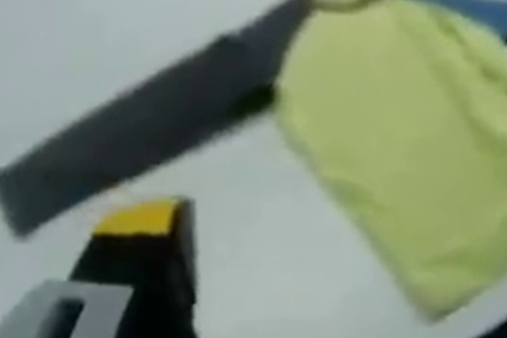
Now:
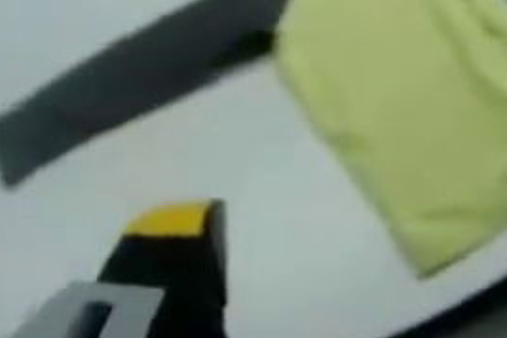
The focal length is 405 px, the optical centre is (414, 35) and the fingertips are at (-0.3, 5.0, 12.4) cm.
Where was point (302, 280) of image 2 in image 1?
[312, 327]
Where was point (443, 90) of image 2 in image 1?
[443, 138]
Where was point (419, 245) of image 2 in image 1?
[426, 292]
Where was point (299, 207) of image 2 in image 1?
[305, 259]
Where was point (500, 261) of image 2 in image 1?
[504, 303]
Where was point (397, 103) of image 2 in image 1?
[398, 154]
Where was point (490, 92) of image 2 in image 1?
[489, 138]
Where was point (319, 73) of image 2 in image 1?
[320, 126]
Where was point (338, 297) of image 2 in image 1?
out of view
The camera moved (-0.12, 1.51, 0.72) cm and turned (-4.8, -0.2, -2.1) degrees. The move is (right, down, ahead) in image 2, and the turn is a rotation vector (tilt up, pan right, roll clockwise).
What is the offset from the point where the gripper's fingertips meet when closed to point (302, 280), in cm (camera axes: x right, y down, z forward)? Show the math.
In image 1: (312, 327)
Lens distortion: too large to triangulate
Depth by eye: about 20.1 cm
Right of the camera: about -6.6 cm
Down from the camera: about 14.5 cm
Offset = (right, down, depth) - fingertips = (-6.6, 14.5, 20.1) - (-0.3, 5.0, 12.4) = (-6.3, 9.5, 7.7) cm
Would closing now pinch that exact spot? no
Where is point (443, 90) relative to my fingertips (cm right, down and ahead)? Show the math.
In image 1: (443, 138)
Lens distortion: too large to triangulate
Depth by eye: about 35.6 cm
Right of the camera = (x - centre x) * depth / focal length = (443 - 414) * 35.6 / 405 = 2.5 cm
Down from the camera = (y - centre y) * depth / focal length = (90 - 35) * 35.6 / 405 = 4.8 cm
Offset = (right, down, depth) - fingertips = (2.5, 4.8, 35.6) - (-0.3, 5.0, 12.4) = (2.8, -0.2, 23.2) cm
Would closing now pinch that exact spot? no
